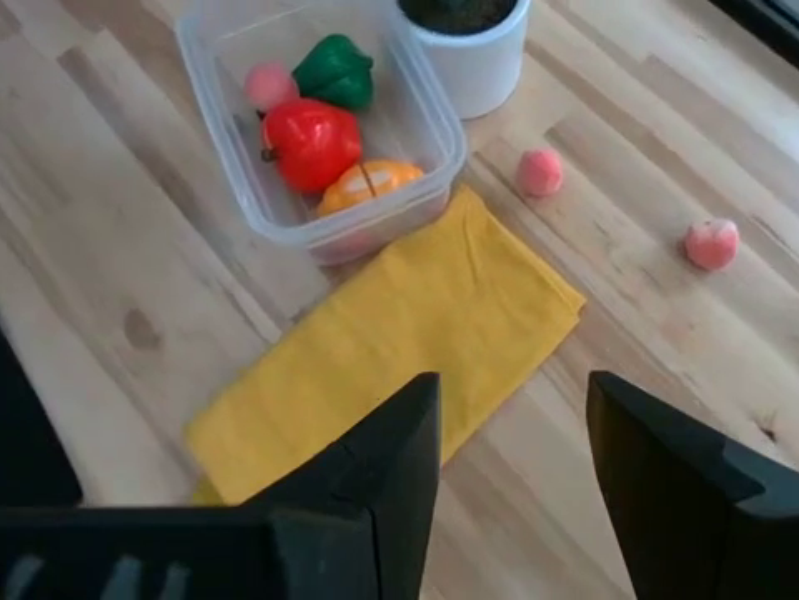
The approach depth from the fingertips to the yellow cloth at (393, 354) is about 201 mm.
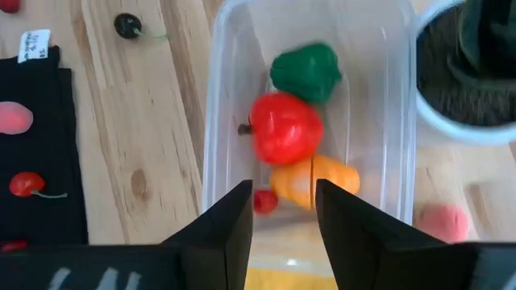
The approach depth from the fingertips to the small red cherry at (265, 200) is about 93 mm.
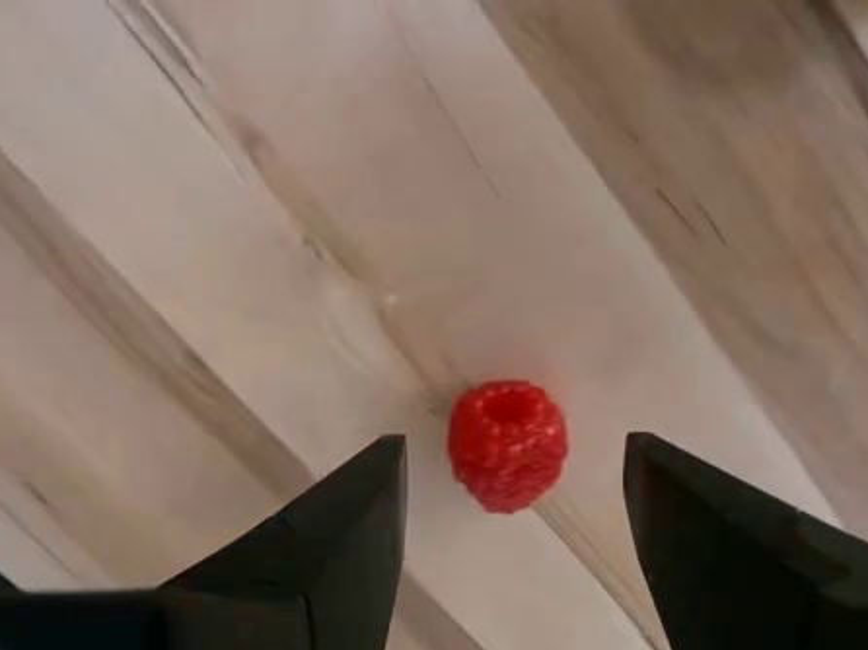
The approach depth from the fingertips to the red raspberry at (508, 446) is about 8 mm.
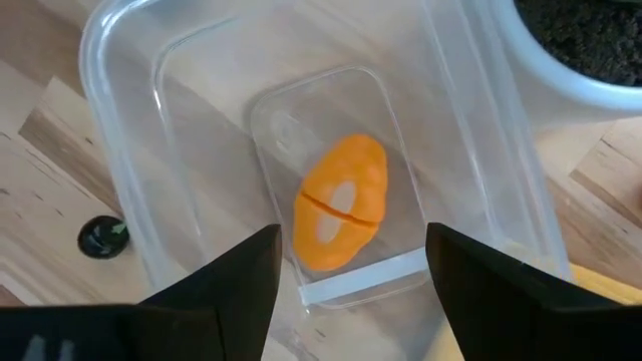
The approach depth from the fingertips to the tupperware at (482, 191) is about 65 mm.
